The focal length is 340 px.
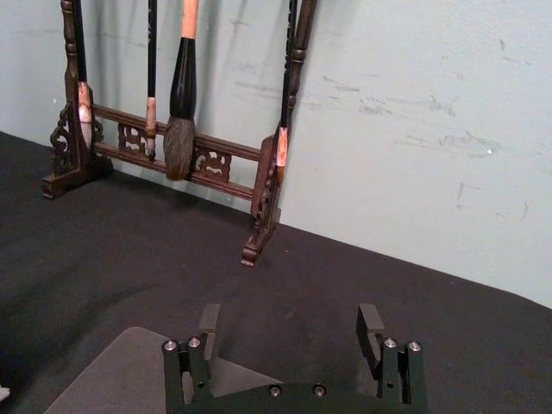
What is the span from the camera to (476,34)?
29.2cm

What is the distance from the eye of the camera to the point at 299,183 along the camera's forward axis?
0.402 metres

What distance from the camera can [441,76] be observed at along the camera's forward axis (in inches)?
12.29

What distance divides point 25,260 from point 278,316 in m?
0.231

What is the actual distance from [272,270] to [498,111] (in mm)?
260

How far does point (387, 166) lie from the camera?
0.361 m

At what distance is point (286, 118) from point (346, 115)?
0.077 m

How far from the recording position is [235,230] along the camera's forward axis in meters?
0.400

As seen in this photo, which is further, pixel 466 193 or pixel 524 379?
pixel 466 193

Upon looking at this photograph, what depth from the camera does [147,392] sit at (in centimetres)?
21.8

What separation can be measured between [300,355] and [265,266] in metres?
0.108

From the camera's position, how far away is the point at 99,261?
0.317 meters

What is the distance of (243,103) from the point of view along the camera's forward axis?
38.6 centimetres

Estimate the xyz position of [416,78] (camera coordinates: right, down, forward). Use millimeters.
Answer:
(135, -122, 320)

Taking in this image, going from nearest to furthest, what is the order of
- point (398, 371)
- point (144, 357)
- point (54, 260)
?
point (398, 371), point (144, 357), point (54, 260)

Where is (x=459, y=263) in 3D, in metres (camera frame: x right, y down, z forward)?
(0.207, 0.063, 0.377)

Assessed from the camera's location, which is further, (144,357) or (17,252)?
(17,252)

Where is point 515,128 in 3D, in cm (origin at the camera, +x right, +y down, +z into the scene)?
(22.3, -7.2, 31.0)

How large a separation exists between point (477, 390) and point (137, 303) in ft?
0.915

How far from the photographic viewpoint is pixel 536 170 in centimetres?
31.8

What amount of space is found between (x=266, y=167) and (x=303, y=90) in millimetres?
93

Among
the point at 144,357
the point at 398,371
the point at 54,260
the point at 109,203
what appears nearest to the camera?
the point at 398,371

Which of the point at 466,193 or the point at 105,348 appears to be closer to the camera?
the point at 105,348
